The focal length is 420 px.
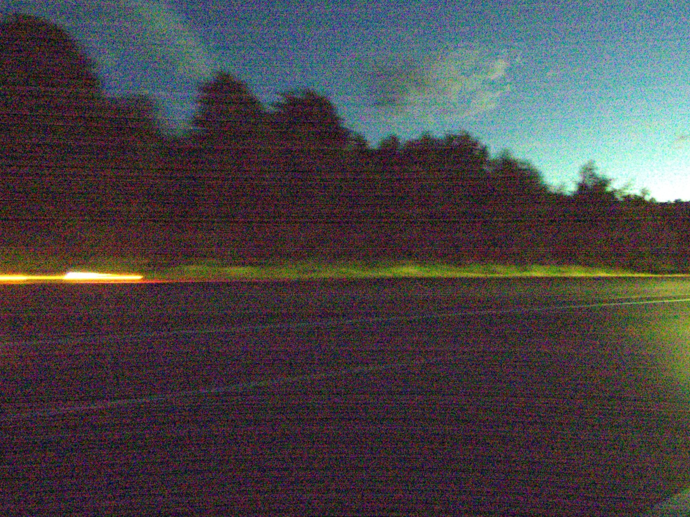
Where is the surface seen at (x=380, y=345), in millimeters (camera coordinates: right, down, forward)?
(603, 1428, 7220)

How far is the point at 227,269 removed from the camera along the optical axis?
30946 mm

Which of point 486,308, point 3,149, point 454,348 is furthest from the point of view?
point 3,149

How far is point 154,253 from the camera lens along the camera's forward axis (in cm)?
3041

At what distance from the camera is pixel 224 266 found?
31231 millimetres

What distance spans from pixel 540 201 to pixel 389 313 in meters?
40.3

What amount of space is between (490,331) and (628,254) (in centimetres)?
6455

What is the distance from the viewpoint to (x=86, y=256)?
28.0 meters

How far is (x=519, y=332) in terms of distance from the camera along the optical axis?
8.68m

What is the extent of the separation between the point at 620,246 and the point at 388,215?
42409 millimetres

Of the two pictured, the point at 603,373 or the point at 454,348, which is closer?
the point at 603,373

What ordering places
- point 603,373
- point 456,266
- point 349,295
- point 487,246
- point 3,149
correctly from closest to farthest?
1. point 603,373
2. point 349,295
3. point 3,149
4. point 456,266
5. point 487,246

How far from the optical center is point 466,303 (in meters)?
13.2

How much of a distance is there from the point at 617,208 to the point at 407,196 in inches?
1371

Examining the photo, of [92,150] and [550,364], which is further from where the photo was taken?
[92,150]

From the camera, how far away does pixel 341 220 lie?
37247mm

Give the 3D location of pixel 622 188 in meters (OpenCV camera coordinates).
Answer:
(35.52, -8.57, 53.77)

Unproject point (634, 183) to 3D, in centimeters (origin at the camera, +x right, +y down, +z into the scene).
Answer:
(3673, -916, 5330)

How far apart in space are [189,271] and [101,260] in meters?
5.41

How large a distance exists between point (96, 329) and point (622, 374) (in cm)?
890

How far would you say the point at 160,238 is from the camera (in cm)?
2966

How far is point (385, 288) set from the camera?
11.9m

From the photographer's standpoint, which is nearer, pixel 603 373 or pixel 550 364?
pixel 603 373
